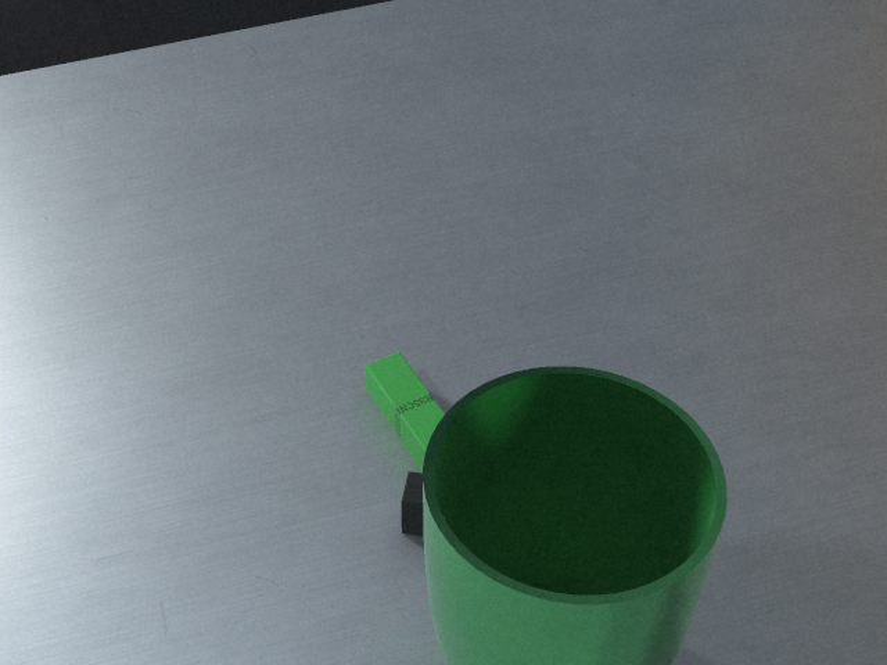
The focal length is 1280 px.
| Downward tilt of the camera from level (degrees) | 46 degrees |
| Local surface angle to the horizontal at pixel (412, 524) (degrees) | 90 degrees |
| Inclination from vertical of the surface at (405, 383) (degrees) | 90 degrees |
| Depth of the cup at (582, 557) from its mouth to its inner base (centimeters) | 11.4 centimetres |
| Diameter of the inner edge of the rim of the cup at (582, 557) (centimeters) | 8.9 centimetres |
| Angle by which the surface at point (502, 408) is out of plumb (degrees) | 0 degrees |
